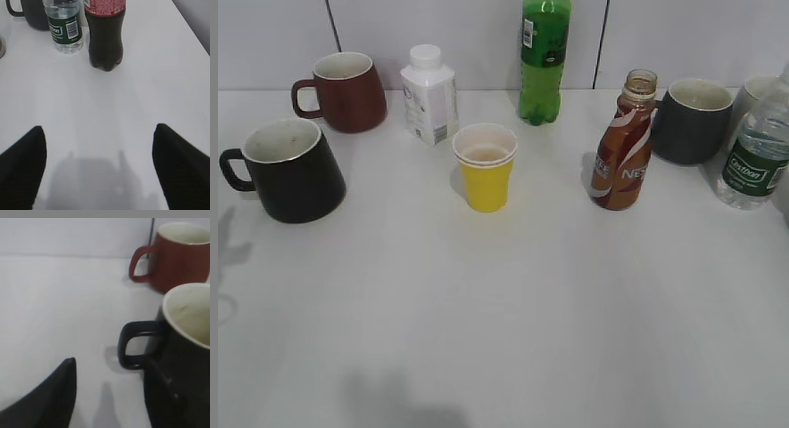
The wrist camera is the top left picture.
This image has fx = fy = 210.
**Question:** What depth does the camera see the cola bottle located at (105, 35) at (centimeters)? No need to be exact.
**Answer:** 33 centimeters.

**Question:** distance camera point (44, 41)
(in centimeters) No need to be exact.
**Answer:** 44 centimeters.

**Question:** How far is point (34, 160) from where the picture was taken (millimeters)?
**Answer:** 105 millimeters.

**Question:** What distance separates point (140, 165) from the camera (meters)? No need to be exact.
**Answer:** 0.30 meters.

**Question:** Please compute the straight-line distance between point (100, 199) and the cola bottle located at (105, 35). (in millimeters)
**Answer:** 235 millimeters.

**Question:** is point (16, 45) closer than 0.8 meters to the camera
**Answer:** Yep.

